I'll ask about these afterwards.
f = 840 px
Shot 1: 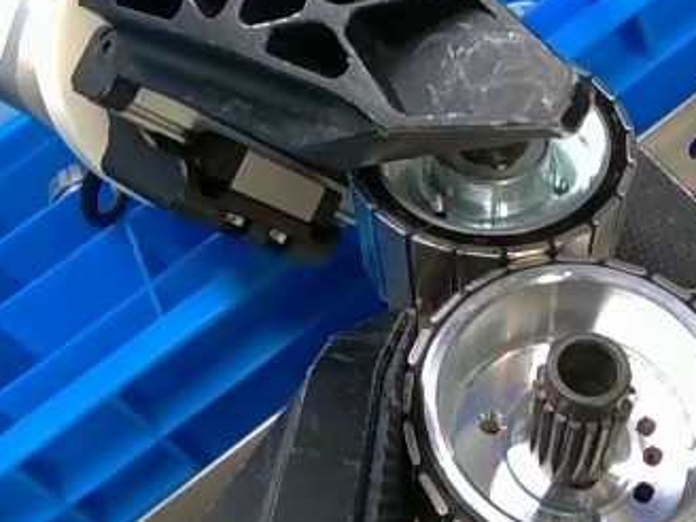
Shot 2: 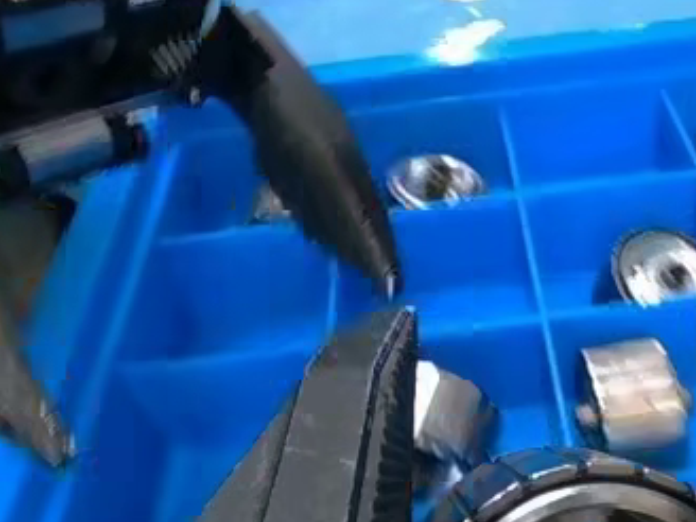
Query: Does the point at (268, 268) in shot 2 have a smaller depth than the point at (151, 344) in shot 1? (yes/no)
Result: no
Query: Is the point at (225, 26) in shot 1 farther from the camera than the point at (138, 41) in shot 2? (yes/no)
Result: no
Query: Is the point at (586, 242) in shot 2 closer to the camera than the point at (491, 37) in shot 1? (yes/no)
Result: no
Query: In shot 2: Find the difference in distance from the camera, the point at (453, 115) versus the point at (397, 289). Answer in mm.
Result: 118 mm
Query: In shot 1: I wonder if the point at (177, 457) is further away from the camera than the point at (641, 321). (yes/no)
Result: yes
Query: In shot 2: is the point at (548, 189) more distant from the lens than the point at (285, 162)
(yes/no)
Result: yes
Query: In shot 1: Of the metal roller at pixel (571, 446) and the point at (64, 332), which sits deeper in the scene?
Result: the point at (64, 332)
